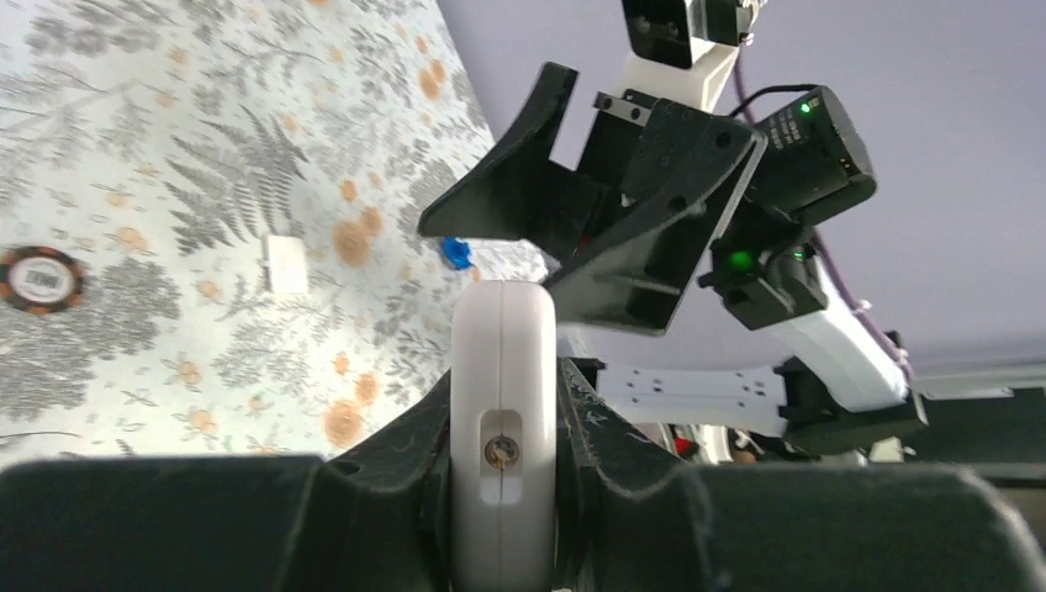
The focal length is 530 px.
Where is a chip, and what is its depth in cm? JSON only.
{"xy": [41, 274], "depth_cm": 30.2}
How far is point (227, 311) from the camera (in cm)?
39.7
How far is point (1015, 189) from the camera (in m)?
0.646
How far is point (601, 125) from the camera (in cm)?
29.7
